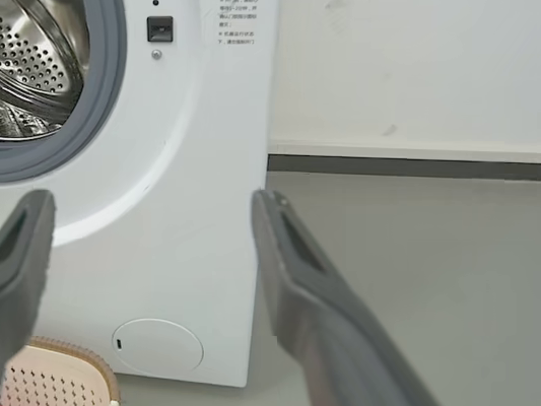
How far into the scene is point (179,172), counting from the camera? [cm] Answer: 47.9cm
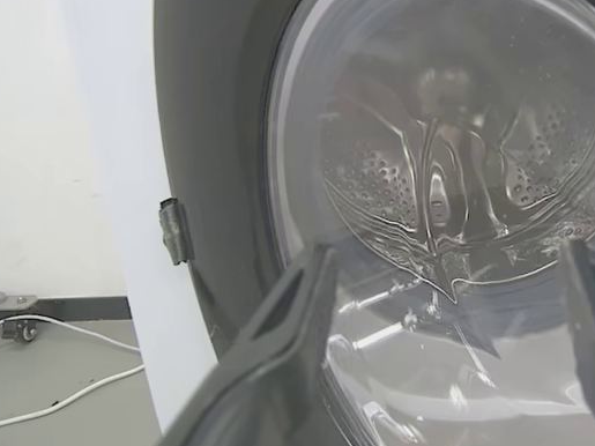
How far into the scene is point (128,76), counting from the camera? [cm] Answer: 43.8cm
